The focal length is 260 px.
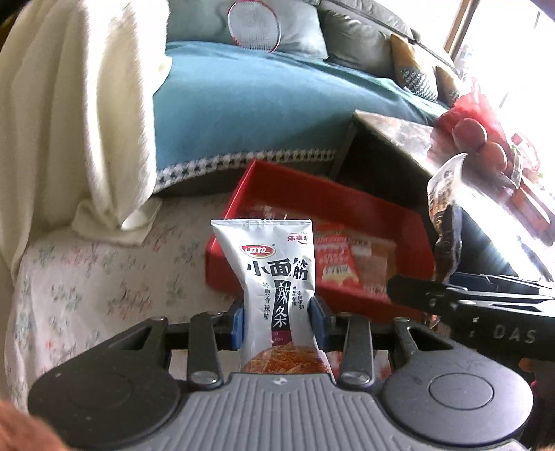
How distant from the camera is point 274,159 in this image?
396 millimetres

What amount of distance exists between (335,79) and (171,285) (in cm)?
63.2

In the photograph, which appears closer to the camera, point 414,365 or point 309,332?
point 414,365

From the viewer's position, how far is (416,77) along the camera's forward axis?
1.014 meters

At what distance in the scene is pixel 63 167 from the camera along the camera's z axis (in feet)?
0.747

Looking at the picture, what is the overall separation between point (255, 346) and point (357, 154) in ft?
1.421

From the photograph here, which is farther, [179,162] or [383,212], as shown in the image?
[383,212]

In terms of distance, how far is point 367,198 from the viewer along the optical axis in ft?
1.236

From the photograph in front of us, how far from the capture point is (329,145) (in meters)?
0.452

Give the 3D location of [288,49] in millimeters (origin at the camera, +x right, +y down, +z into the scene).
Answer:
(34, -702, 756)

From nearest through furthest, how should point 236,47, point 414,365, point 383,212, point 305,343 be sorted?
point 414,365, point 305,343, point 383,212, point 236,47

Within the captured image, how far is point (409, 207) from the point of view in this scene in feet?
1.299

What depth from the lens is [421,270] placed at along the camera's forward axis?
326mm

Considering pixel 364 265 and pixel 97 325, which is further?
pixel 364 265

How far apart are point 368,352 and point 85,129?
0.295 meters

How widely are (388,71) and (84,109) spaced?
1391 mm

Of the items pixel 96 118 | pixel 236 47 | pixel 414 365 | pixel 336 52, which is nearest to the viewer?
pixel 414 365

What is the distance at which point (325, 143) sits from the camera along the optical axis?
0.442 metres

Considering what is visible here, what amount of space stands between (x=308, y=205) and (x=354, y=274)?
13.8 cm

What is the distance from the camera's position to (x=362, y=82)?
0.635 m

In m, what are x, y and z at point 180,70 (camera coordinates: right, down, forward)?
(-0.176, -0.304, 0.364)

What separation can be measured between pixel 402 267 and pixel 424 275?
2.07 inches

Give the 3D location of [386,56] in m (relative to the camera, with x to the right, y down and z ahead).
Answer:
(0.559, -0.968, 1.009)
